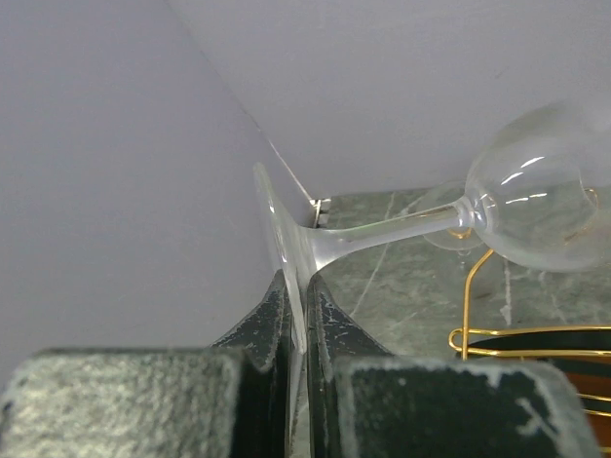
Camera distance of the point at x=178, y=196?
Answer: 39.4cm
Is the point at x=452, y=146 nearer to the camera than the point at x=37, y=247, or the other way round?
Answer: The point at x=37, y=247
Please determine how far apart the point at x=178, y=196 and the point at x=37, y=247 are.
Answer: 15.0cm
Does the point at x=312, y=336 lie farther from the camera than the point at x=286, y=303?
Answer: No
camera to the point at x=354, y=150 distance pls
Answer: 57.9cm
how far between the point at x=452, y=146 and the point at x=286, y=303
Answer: 50.4cm
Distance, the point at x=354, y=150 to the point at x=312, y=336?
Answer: 51.8cm
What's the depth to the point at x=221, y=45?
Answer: 43.5cm
